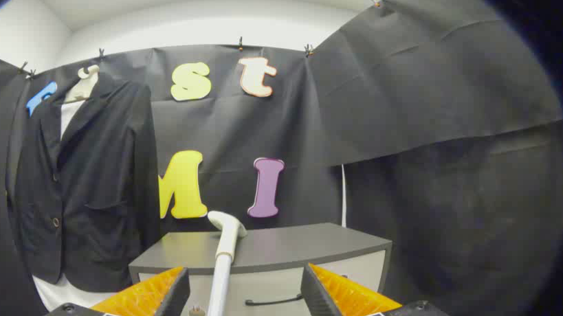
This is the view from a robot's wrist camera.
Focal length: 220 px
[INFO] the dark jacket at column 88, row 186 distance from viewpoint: 13.6 in
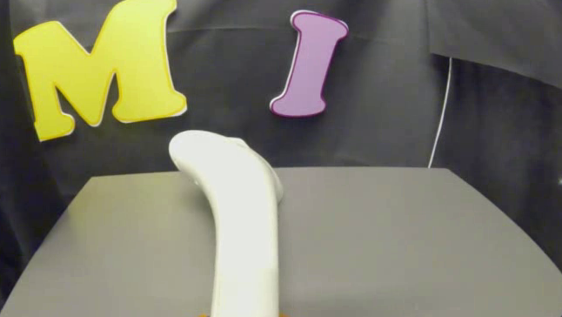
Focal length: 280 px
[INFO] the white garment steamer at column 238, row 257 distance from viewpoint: 5.6 in
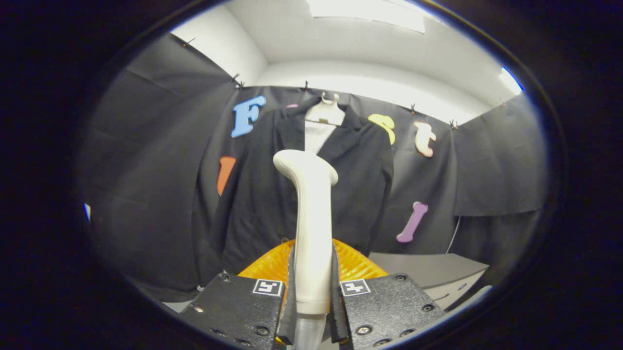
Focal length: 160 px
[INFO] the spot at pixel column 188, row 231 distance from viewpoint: 27.6 in
